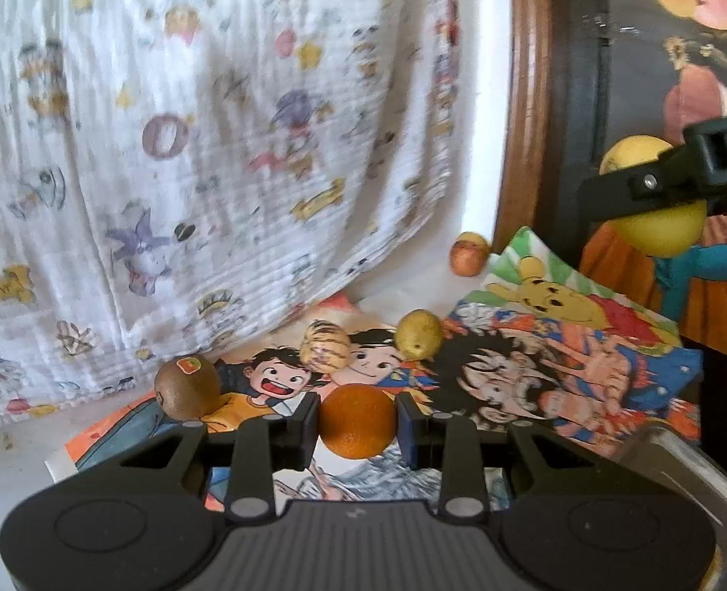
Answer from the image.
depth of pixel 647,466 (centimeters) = 24.6
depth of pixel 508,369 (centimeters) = 39.6
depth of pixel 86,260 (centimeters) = 20.7
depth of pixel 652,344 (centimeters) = 36.9
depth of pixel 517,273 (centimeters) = 62.2
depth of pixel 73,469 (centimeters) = 20.9
